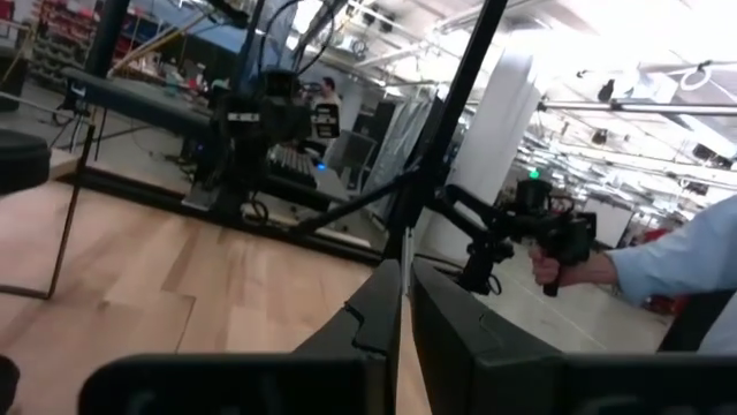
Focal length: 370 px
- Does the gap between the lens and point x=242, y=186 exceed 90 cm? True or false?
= False.
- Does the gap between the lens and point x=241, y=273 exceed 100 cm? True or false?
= False.
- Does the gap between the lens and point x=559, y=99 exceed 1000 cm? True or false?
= False.
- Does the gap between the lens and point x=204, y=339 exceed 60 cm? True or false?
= False.
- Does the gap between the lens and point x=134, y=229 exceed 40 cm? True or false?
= True.
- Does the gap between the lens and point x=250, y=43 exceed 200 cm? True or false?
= False.
